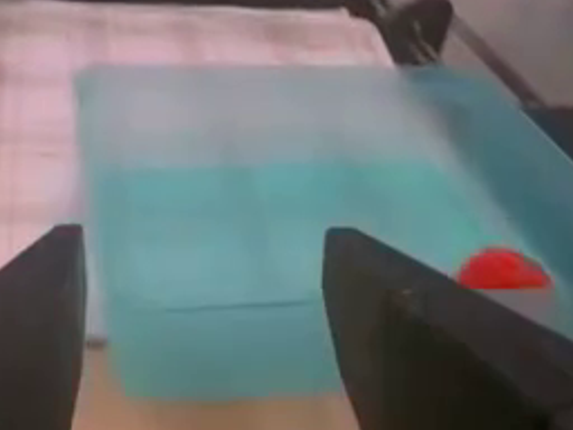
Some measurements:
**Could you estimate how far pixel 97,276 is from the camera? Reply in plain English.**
366 mm or so.

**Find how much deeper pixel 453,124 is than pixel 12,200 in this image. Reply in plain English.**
Approximately 106 mm.

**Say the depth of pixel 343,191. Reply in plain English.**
It's 472 mm away.

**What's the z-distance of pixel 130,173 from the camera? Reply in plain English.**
Roughly 438 mm from the viewpoint.

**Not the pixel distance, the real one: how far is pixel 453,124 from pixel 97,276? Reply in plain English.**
About 257 mm apart.

